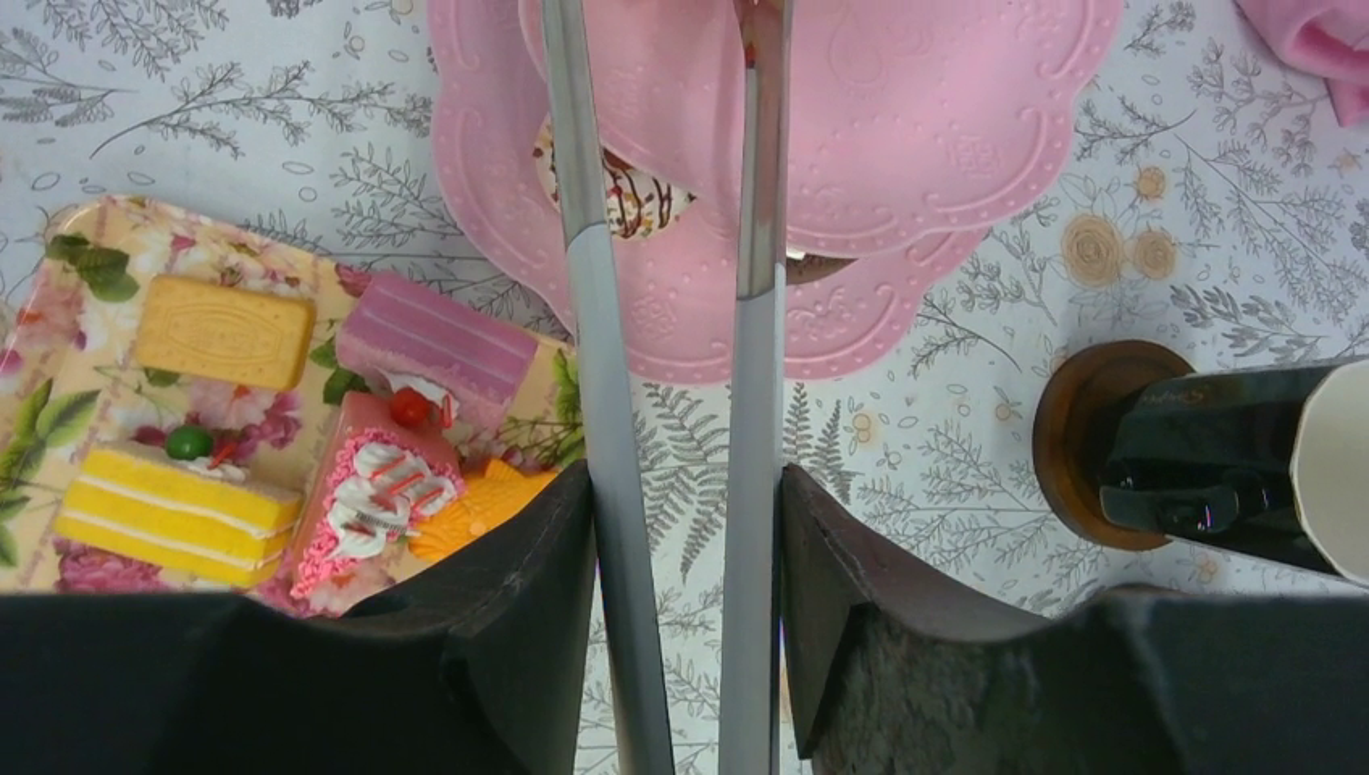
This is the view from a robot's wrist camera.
### If this photo were flipped upside down, would the pink cake seen at (x=410, y=335) appear above the yellow cake seen at (x=178, y=515)?
no

### For a viewer looking at a mirror reflection of this photo, which item sits on the right-hand side, the pink cake seen at (x=410, y=335) or the yellow cake seen at (x=178, y=515)?
the yellow cake

### To stop the yellow cake seen at (x=178, y=515) from being pushed sideways into the pink cake seen at (x=410, y=335), which side of the yellow cake seen at (x=178, y=515) should a stopper go on, right or left, as the camera sees it?
right

